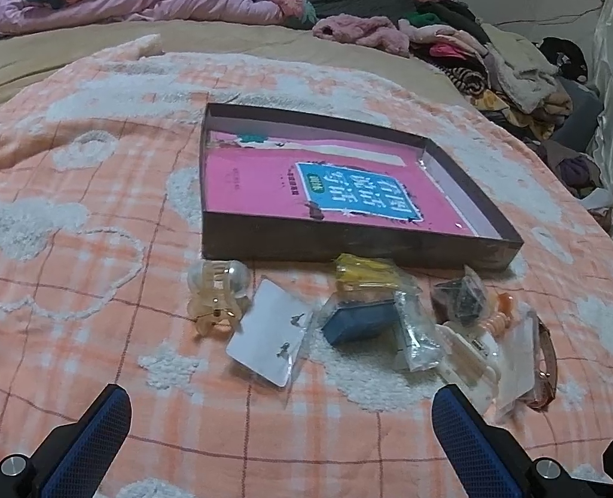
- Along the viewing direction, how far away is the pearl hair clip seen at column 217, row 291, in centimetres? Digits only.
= 20.5
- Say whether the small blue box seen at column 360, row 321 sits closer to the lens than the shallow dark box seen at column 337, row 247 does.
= Yes.
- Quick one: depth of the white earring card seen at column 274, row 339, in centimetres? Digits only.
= 21.2
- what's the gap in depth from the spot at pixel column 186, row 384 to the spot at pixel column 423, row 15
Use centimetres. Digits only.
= 137.4
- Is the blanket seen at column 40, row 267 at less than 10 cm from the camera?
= No.
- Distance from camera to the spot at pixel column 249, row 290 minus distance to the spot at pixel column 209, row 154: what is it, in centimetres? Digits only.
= -12.2
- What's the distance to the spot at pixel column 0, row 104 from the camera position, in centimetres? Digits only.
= 42.3
